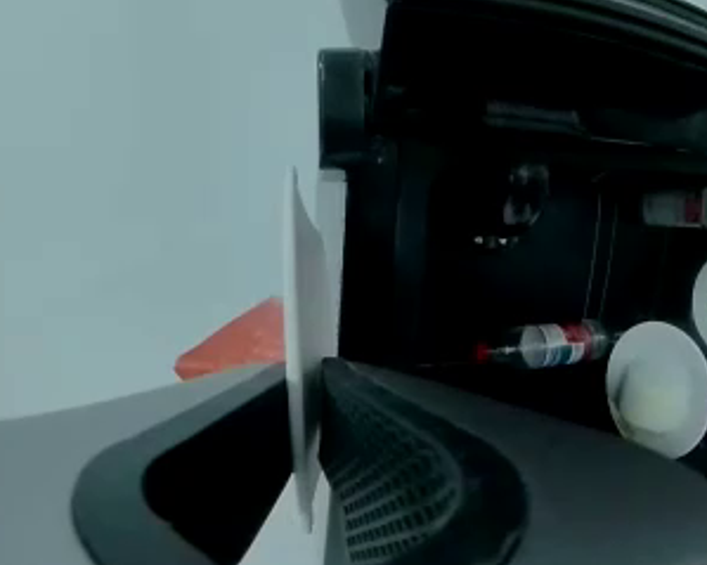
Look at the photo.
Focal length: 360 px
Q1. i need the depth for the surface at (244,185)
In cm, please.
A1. 45.0 cm

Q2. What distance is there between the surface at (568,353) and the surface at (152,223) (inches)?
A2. 24.5 in

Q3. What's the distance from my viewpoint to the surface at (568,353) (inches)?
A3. 19.9 in

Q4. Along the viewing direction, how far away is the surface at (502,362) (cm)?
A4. 51.4 cm

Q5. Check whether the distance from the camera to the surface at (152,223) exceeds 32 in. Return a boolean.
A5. false

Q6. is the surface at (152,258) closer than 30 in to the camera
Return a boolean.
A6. true

